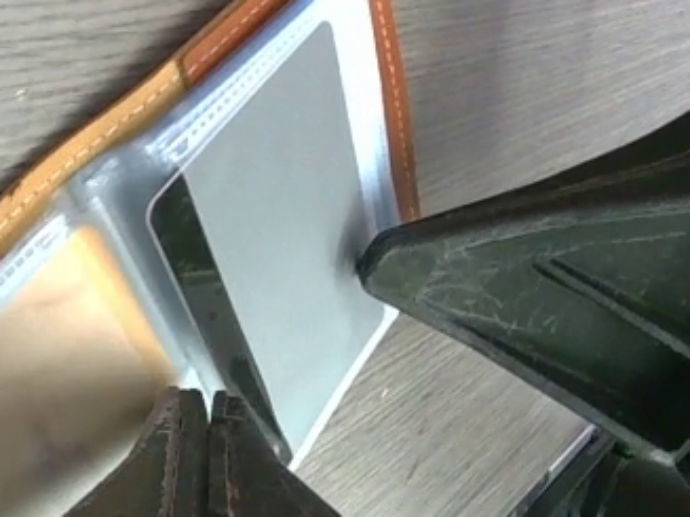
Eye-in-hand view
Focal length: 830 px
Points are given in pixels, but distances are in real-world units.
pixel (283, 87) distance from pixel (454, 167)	9.2 centimeters
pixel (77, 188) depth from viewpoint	12.3 centimeters
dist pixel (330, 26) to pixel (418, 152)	6.3 centimeters
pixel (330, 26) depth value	16.2 centimeters
